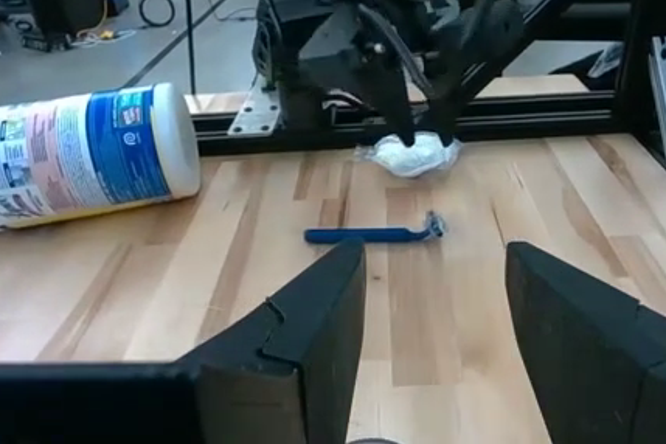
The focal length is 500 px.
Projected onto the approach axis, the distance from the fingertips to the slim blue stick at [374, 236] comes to 27.3 centimetres.
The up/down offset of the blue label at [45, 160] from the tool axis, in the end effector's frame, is 7.2 centimetres down.
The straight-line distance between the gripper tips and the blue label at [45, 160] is 41.0 centimetres.
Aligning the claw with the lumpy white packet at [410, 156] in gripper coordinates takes 0.7 centimetres to the right and 9.1 centimetres down.
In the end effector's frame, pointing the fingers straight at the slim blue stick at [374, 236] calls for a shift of 2.4 centimetres to the left and 13.5 centimetres down.
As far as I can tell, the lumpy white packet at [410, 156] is 47.2 centimetres from the camera.
